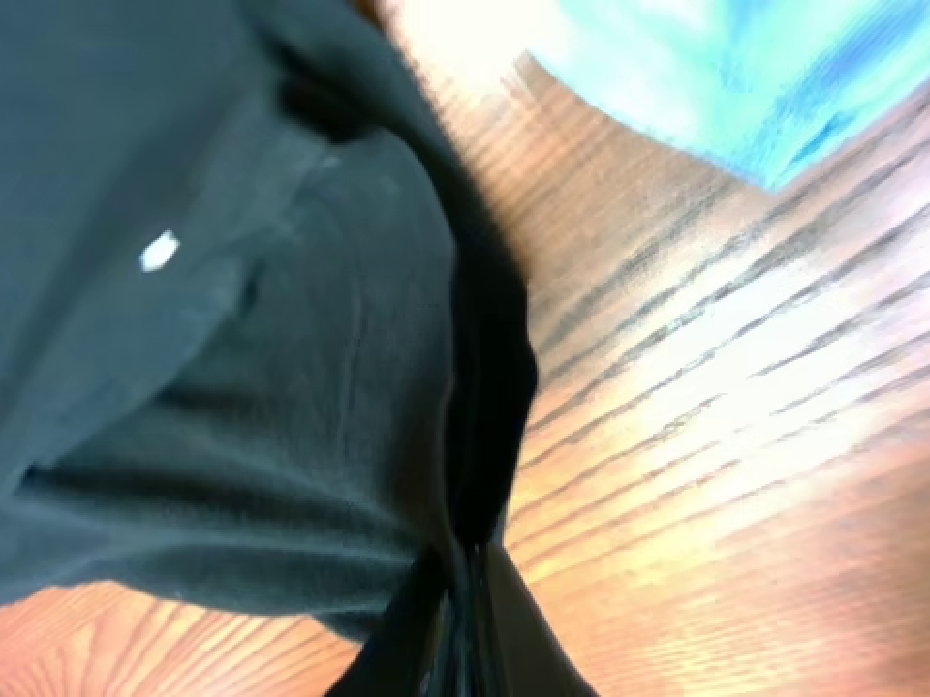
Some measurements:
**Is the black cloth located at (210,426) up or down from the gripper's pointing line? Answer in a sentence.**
The gripper should go down.

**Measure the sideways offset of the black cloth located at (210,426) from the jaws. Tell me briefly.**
Something like 3.0 inches left.

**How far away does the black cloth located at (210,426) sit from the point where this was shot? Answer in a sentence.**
That's 7.4 inches.

